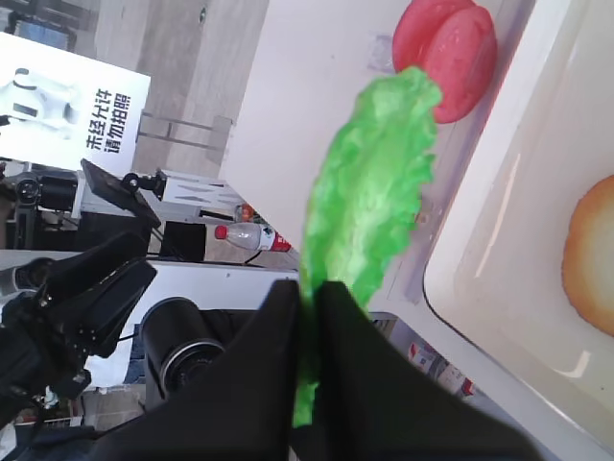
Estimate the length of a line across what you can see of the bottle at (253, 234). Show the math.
True size ≈ 7.5 cm
Edge pixels: (252, 250), (254, 223)
Size in the image = sqrt((254 - 252)^2 + (250 - 223)^2) = 27 px
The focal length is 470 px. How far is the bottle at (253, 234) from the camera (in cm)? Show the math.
Depth = focal length * true size / size in the image = 470 * 7.5 / 27 = 130.6 cm
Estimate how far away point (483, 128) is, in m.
0.339
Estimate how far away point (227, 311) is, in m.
0.494
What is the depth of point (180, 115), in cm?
361.6
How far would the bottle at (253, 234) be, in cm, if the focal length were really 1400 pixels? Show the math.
Depth = focal length * true size / size in the image = 1400 * 7.5 / 27 = 388.9 cm
